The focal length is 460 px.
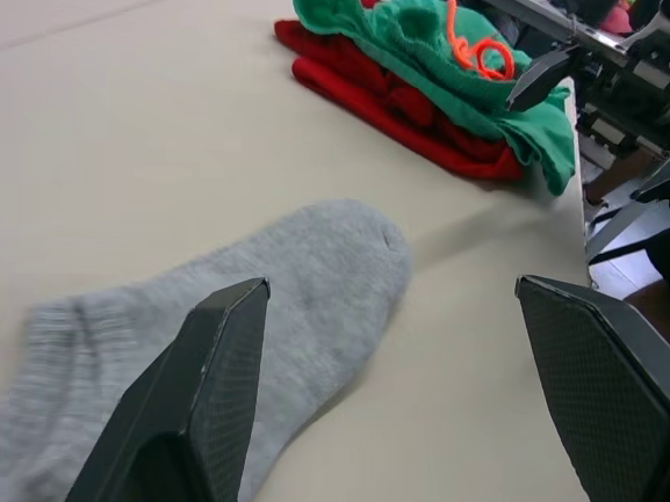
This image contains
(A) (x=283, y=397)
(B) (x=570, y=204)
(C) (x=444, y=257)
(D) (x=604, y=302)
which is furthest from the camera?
(B) (x=570, y=204)

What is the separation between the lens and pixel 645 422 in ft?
0.196

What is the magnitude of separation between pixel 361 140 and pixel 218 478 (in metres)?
0.274

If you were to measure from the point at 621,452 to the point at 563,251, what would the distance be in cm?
26.5

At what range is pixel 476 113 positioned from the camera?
13.23 inches

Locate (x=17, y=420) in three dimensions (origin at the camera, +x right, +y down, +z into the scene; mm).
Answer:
(-94, 50, 136)

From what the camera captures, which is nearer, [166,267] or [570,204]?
[166,267]

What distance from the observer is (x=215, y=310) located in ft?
0.256

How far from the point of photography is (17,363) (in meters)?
0.146

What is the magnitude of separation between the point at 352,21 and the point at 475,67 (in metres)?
0.105

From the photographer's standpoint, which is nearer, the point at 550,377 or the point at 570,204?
the point at 550,377

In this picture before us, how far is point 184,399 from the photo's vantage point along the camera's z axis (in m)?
0.061

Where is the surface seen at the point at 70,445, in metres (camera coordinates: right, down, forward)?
(-0.078, 0.058, 0.135)

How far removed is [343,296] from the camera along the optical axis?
20.9 centimetres

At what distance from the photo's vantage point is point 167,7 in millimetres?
352

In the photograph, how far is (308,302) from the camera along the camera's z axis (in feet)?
0.657

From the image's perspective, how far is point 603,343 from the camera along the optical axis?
0.068m

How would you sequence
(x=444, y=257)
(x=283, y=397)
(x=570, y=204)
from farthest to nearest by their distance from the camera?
(x=570, y=204) > (x=444, y=257) > (x=283, y=397)

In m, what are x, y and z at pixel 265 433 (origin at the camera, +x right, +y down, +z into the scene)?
(-0.024, 0.063, 0.157)

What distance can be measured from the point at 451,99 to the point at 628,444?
0.311 meters

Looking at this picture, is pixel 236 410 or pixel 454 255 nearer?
pixel 236 410

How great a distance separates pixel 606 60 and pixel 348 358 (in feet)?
0.732

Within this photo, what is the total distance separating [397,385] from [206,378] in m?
0.137
